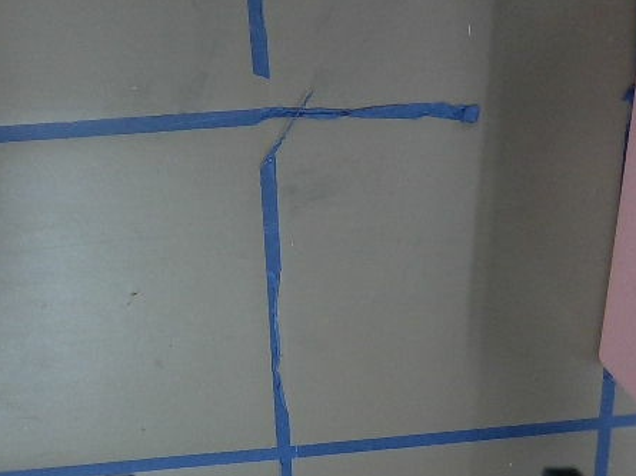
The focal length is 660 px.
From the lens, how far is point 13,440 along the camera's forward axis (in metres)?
0.447

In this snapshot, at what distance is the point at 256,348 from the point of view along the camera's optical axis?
45.0 centimetres

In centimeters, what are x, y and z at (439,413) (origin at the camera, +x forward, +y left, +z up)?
(48.1, -8.7, -12.7)

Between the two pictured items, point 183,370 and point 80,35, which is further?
point 183,370

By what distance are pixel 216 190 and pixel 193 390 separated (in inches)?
5.57

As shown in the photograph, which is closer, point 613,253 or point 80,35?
point 80,35

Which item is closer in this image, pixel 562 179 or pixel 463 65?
pixel 463 65

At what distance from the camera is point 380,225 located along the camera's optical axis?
1.437ft

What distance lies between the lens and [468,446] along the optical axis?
491 millimetres

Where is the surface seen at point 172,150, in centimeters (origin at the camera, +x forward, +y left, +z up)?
(40.8, 9.0, 5.4)

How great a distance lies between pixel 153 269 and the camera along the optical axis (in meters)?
0.427

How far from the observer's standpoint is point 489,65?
419mm

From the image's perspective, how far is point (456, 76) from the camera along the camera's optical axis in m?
0.418

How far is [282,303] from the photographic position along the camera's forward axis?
44.4 centimetres

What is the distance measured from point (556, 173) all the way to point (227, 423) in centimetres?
28.0

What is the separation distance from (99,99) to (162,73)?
1.62 inches

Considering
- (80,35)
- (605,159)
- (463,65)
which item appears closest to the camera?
(80,35)

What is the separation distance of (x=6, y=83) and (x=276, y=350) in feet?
0.787

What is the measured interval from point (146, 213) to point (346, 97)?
0.145m

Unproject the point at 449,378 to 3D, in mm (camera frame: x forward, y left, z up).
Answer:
(475, -93, -99)

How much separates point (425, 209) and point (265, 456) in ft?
0.686

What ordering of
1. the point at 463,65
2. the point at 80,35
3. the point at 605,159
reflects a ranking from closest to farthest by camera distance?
1. the point at 80,35
2. the point at 463,65
3. the point at 605,159

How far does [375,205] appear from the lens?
1.423 feet
